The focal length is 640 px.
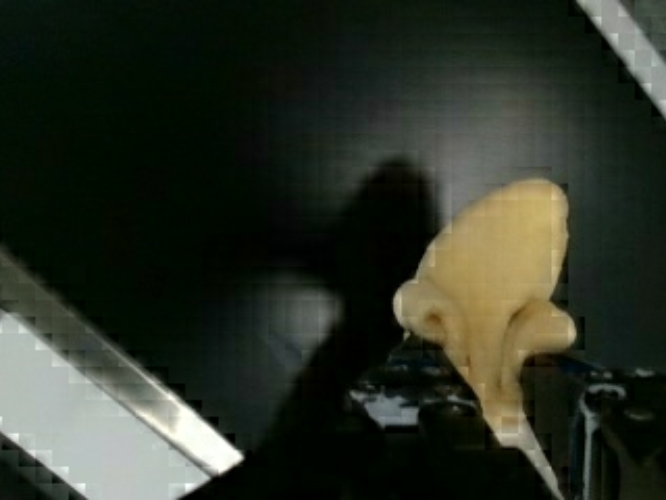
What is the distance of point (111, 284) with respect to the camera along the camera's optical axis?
0.298 meters

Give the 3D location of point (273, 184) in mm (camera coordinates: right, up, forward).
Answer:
(-28, 30, 299)

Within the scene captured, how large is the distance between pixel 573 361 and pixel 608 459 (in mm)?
28

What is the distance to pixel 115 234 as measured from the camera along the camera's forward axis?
296 millimetres

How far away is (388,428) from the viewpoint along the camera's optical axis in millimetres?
111

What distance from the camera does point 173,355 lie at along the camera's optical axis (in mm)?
301

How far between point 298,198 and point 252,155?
0.095 feet

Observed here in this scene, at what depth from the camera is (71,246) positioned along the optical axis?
296mm

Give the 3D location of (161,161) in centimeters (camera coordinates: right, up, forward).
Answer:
(-7.8, 4.0, 29.5)

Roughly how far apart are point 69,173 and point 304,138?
10.7cm

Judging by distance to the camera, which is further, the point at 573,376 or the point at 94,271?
the point at 94,271

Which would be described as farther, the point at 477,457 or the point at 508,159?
the point at 508,159

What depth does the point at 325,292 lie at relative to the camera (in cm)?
30.4

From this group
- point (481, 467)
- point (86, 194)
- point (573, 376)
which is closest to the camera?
point (481, 467)

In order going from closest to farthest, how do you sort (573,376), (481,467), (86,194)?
(481,467), (573,376), (86,194)

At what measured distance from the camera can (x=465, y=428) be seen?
108 millimetres

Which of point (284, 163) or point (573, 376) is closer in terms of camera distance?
point (573, 376)

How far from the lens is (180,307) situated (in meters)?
0.300

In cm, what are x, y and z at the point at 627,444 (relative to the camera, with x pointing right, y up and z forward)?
(5.3, -3.5, 11.6)

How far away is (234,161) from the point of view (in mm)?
297

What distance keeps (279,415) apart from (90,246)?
0.383 ft

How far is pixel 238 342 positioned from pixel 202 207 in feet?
0.214

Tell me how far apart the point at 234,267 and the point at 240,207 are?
1.11 inches
